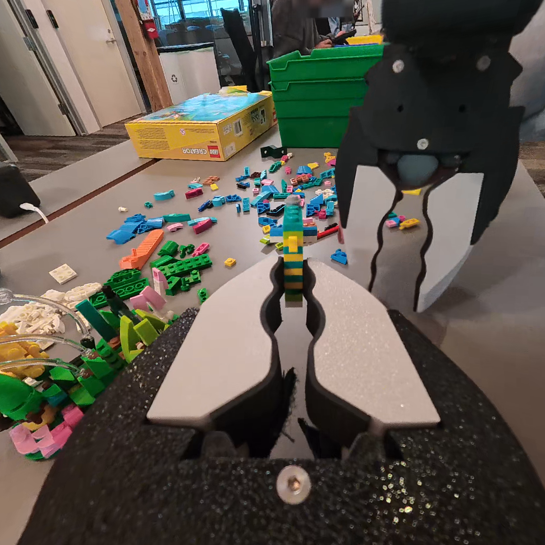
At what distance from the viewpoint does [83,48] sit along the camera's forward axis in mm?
3883

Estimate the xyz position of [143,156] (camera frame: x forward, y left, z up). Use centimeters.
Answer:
(58.2, 24.1, 21.8)

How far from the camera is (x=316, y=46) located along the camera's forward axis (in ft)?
5.991

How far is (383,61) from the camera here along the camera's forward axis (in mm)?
159

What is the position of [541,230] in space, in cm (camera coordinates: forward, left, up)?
(26.9, -26.4, 4.0)

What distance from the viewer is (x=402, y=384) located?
0.068m

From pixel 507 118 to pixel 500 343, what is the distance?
0.442 feet

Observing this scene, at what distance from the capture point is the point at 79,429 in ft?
0.205

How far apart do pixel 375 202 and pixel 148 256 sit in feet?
0.754

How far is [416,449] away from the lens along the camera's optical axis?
0.055 metres

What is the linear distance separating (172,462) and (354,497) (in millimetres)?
34

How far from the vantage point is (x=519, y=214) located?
0.295 m

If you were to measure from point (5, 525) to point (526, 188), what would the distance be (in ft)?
1.718

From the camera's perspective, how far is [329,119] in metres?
0.489

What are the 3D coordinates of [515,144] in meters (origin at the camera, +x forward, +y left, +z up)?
(0.147, -0.128, 0.067)

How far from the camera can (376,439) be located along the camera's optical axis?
5.7cm
